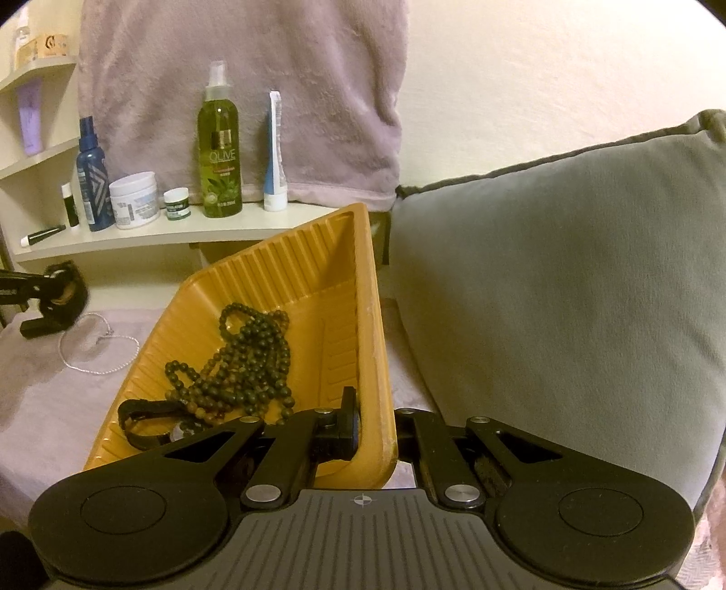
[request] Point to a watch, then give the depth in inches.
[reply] [76, 292], 8.0 inches
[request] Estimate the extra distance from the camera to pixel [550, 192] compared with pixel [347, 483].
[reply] 4.1 inches.
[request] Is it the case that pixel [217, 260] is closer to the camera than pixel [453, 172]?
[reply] Yes.
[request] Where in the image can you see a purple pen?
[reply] Purple pen not visible.
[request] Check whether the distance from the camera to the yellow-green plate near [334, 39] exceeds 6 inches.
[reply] Not visible.
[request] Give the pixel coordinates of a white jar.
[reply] [134, 200]
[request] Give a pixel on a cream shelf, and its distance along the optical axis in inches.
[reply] [182, 232], 12.5 inches
